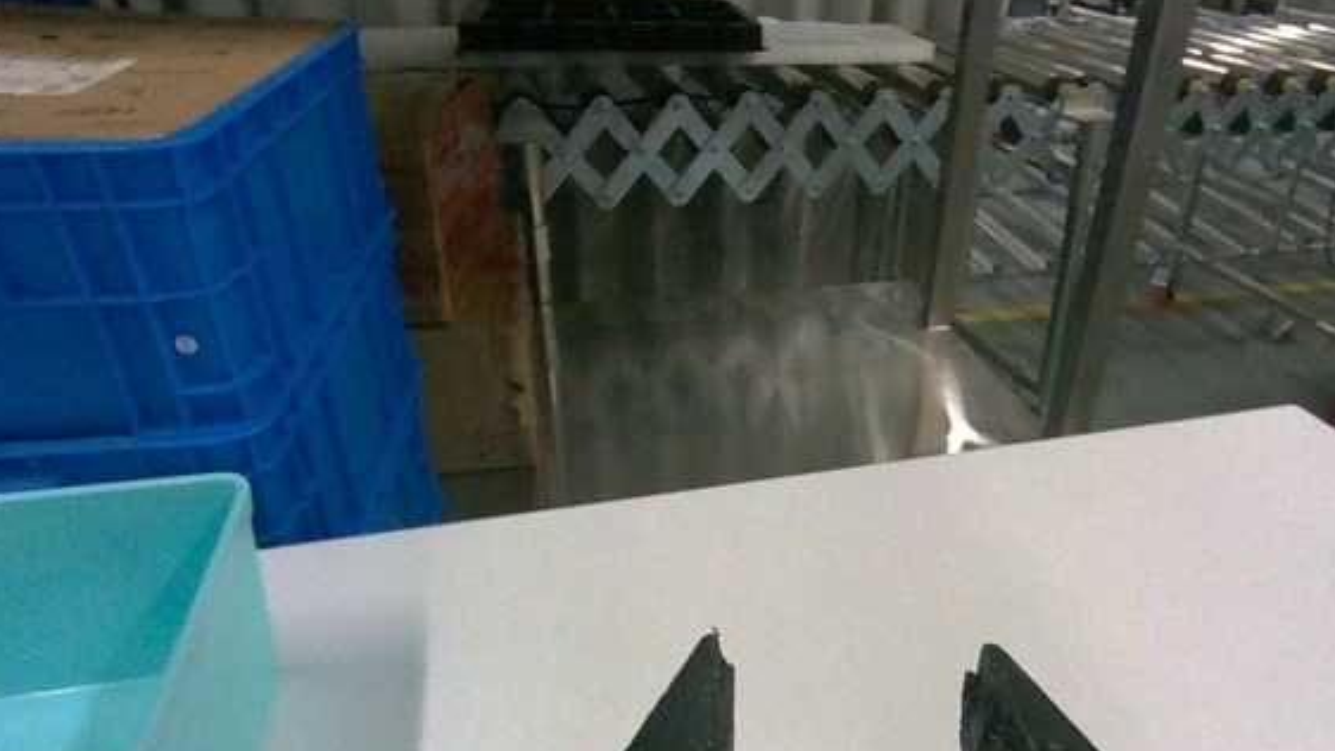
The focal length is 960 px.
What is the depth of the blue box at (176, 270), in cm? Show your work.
Real size ≈ 15.6 cm
Edge pixels: (152, 137), (206, 427)
Apparent size = √((206 - 152)² + (427 - 137)²) = 295 px
Distance from the camera = focal length × real size / apparent size = 960 × 15.6 / 295 = 50.8 cm
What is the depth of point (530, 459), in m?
1.08
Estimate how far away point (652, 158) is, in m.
1.44
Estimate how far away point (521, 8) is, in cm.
161.0
